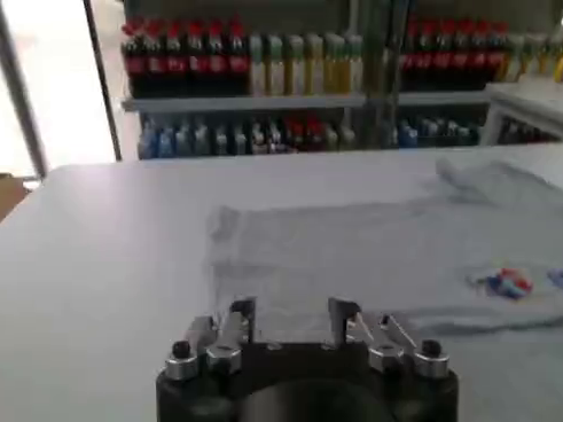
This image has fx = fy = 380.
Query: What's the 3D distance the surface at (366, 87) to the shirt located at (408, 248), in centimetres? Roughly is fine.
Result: 111
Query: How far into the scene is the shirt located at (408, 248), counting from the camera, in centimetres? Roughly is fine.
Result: 46
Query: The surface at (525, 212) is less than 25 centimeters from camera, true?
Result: nope
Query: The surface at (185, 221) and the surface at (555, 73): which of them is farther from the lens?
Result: surface at (555, 73)
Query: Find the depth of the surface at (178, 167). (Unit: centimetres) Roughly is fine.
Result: 66
